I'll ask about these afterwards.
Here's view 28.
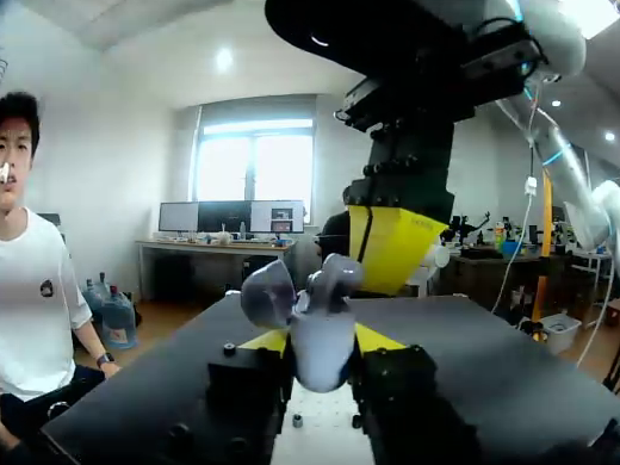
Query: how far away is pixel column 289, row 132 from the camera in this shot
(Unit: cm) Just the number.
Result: 291
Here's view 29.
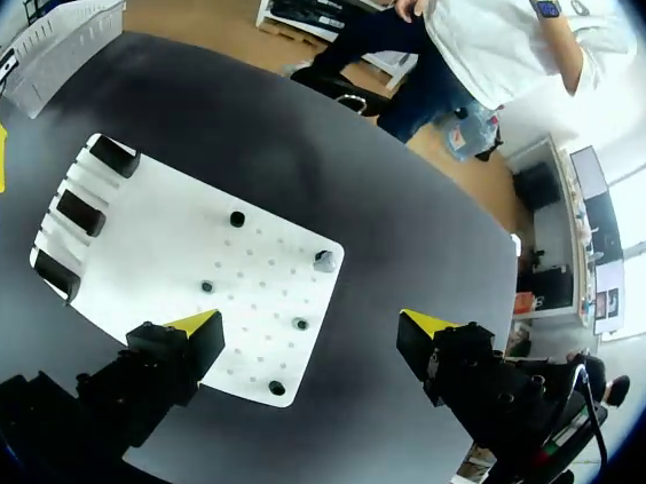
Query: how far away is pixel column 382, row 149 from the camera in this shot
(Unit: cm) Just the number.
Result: 29
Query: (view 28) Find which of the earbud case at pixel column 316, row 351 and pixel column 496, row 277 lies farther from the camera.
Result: pixel column 496, row 277
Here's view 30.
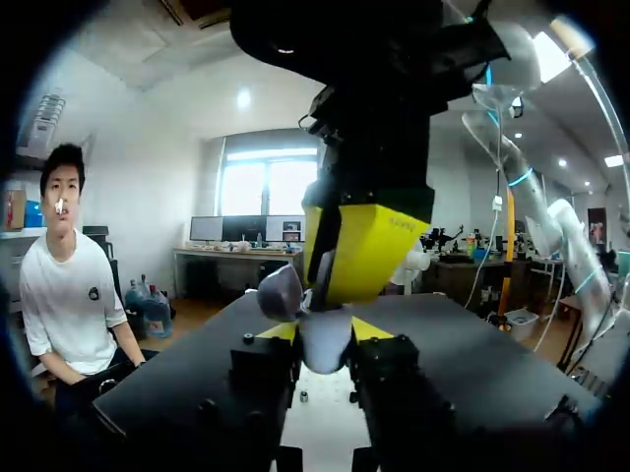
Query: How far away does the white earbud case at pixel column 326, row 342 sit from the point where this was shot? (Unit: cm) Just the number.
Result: 9
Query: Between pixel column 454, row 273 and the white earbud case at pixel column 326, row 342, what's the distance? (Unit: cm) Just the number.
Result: 155
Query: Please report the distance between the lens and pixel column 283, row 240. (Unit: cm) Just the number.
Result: 249
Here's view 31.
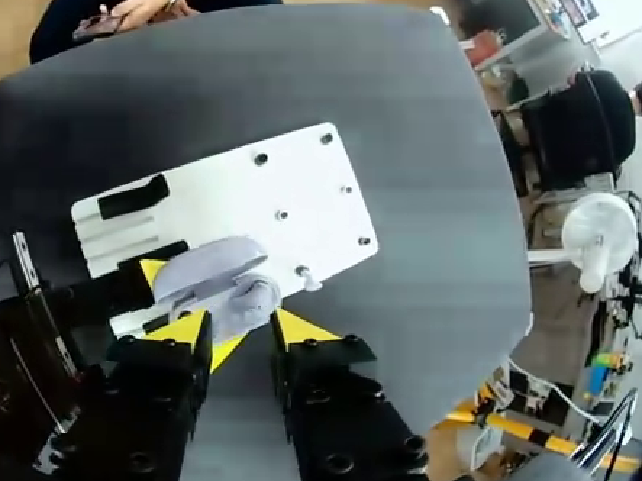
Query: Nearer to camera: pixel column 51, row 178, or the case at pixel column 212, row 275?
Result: case at pixel column 212, row 275
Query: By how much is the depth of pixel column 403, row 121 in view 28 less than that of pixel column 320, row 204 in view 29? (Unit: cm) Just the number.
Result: 13
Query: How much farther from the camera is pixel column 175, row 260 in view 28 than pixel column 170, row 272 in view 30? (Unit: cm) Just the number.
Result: 60
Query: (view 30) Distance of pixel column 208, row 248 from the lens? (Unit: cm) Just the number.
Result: 229
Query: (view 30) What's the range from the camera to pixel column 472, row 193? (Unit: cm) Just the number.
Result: 254
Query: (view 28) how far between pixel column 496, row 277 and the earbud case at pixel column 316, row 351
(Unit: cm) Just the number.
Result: 165
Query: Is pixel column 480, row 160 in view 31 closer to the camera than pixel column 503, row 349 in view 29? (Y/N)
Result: N
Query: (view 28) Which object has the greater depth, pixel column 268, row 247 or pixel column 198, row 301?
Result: pixel column 198, row 301
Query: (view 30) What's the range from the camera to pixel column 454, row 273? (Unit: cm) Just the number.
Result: 130
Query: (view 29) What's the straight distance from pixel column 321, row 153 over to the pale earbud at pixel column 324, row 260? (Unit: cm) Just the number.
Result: 13
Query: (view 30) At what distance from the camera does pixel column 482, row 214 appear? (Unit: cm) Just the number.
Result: 251
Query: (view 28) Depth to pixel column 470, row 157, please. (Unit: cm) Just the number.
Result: 251
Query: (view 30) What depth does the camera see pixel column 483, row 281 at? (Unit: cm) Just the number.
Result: 136
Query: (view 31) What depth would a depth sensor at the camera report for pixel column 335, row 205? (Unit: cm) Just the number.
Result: 33
